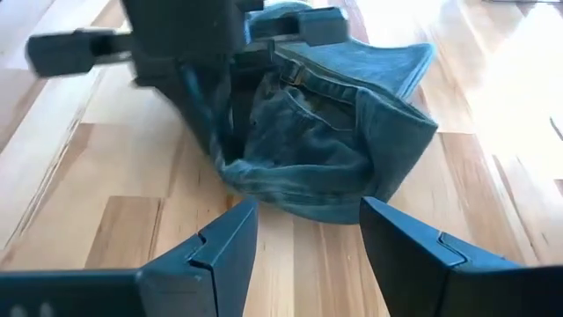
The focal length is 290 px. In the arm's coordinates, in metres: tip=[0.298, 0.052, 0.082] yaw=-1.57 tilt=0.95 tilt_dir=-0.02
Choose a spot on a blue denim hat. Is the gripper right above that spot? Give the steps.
Blue denim hat: pixel (352, 132)
Spot straight below the gripper: (299, 270)
Gap right in the image ≈ 0.043 m
Gap up in the image ≈ 0.104 m
Image right, in the arm's axes = (cos(yaw), sin(yaw)) = (cos(-1.57), sin(-1.57)) = (0.001, -1.000)
Image up, in the arm's axes = (-sin(yaw), cos(yaw)) = (1.000, 0.001)
Move = gap right · image right + gap up · image up = 0.043 · (0.001, -1.000) + 0.104 · (1.000, 0.001) = (0.104, -0.043) m
Goal = tip + move = (0.298, 0.052) + (0.104, -0.043) = (0.402, 0.009) m
Distance to move = √(0.104² + (-0.043)²) = 0.113 m
Lined up (within 0.02 m)? 0.113 ≥ 0.02, so no
